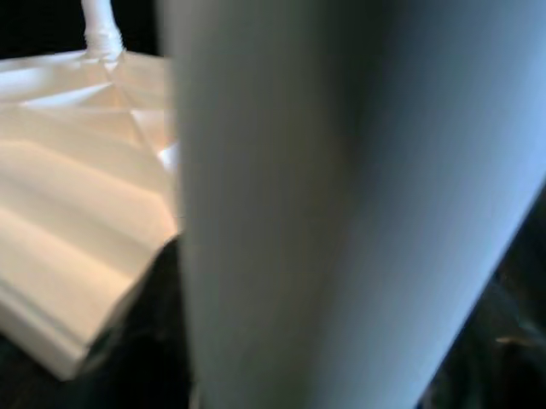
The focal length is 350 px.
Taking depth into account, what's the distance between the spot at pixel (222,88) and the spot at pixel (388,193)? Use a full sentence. Measured point to point, the spot at pixel (222,88) and the spot at pixel (388,193) are 4.3 cm apart.
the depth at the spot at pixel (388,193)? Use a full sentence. The camera sees the spot at pixel (388,193) at a depth of 5.0 cm.
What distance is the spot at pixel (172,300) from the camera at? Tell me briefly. The depth of the spot at pixel (172,300) is 6.5 cm.
